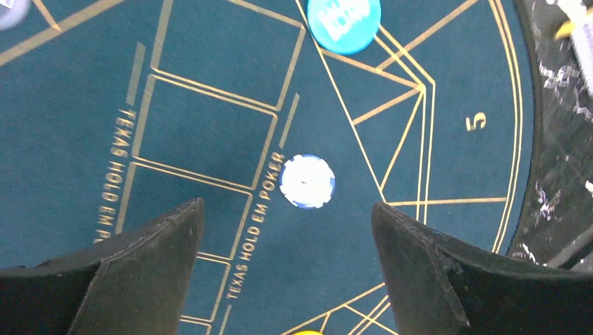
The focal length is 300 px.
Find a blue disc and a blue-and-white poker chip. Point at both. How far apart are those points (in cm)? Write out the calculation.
Blue disc: at (345, 20), depth ≈ 20.2 cm
Blue-and-white poker chip: at (308, 178), depth ≈ 23.4 cm
Offset in the image plane ≈ 11.0 cm
Depth offset = 23.4 − 20.2 = 3.2 cm
Total distance = √(offset in the image plane² + depth offset²) = √(11.0² + 3.2²) = 11.5 cm
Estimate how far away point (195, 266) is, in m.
0.243
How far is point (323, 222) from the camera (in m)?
0.246
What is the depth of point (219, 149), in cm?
22.1
